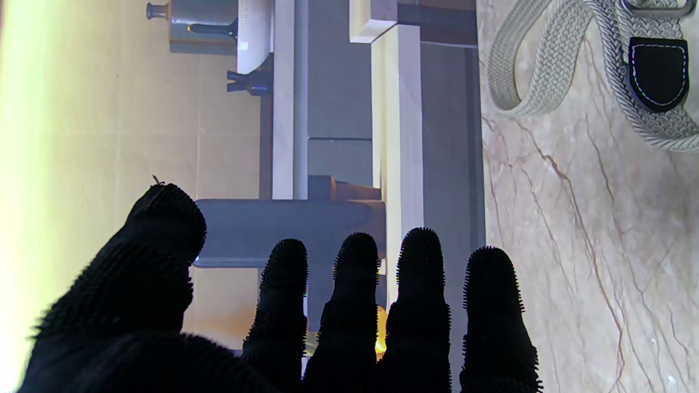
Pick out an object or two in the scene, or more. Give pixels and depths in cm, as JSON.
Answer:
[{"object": "belt", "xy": [557, 64], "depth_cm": 27.0}]

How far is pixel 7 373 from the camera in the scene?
0.344 metres

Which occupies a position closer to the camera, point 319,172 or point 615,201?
point 615,201

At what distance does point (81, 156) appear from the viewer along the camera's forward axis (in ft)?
1.258

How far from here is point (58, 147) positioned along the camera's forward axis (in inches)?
15.03

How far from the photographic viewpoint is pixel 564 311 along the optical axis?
11.01 inches

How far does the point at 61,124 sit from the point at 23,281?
0.639 ft

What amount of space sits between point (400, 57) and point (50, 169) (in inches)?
18.47

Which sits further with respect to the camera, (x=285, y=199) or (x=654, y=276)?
(x=285, y=199)

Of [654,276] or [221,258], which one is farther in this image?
[221,258]

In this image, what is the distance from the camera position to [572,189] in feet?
0.891

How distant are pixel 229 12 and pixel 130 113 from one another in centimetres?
18.4

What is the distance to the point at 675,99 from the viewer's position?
0.580 ft

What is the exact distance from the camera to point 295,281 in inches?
4.84

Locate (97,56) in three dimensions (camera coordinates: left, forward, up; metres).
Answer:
(0.321, 0.402, 0.178)

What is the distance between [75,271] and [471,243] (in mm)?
492

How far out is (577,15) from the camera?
24.6 cm

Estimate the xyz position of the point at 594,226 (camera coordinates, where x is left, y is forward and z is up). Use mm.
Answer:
(-183, 247, -23)
